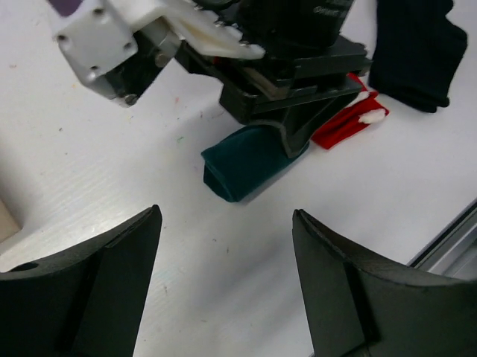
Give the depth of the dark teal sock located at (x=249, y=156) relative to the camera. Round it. 0.23 m
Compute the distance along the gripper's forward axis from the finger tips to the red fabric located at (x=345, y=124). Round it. 0.13 m
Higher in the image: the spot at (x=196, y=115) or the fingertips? the spot at (x=196, y=115)
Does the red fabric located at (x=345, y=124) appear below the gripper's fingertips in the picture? no
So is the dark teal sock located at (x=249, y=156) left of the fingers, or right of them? right
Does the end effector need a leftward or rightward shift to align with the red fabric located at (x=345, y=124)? right
